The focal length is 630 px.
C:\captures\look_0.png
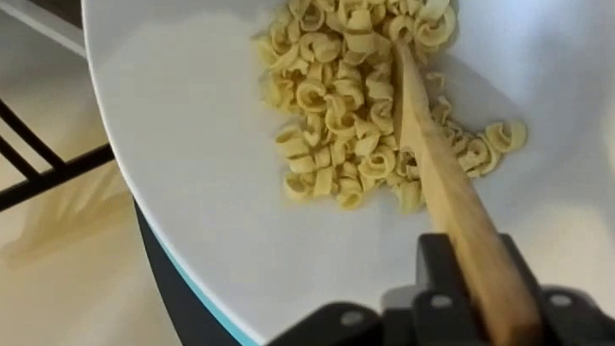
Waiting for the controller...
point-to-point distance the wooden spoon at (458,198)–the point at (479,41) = 22.1 centimeters.
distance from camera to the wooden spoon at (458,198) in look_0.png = 17.4 centimeters.
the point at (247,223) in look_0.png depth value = 39.8 centimeters.
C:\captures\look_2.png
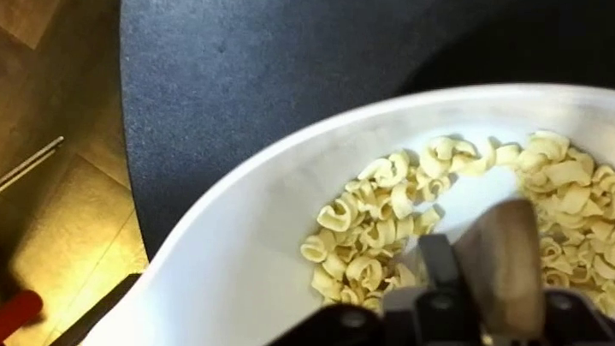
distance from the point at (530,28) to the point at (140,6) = 21.6 centimeters.
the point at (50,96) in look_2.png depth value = 129.4 centimeters.
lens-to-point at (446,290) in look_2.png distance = 13.3 centimeters.
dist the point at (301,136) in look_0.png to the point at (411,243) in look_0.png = 9.9 centimeters.
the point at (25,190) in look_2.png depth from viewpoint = 139.1 centimeters.
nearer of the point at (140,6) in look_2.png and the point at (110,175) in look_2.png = The point at (140,6) in look_2.png.
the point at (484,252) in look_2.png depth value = 13.0 centimeters.
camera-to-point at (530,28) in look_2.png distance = 32.6 centimeters.
